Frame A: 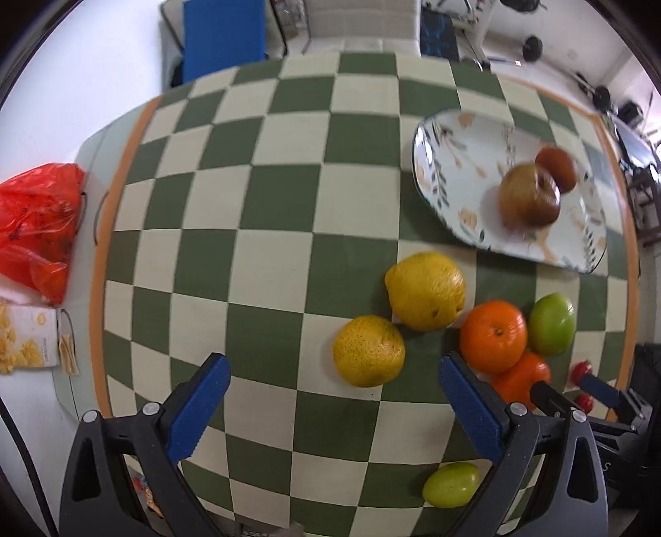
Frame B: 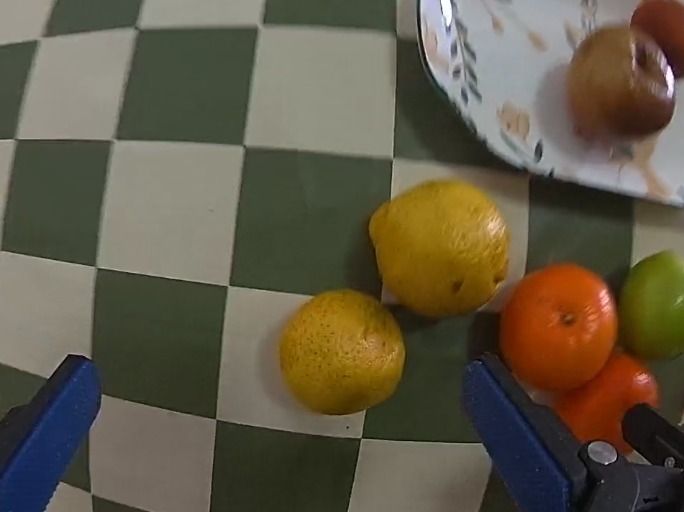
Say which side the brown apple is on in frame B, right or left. Right.
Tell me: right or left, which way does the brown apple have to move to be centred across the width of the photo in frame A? Left.
